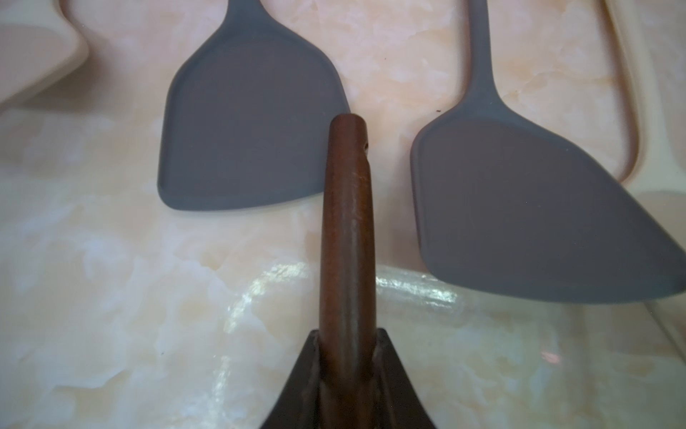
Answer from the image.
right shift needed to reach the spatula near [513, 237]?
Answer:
Yes
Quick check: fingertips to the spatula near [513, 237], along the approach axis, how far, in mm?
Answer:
Around 35 mm
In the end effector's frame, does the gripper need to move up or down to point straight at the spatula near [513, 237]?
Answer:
Up
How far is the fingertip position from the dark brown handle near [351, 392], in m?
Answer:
Around 0.024 m
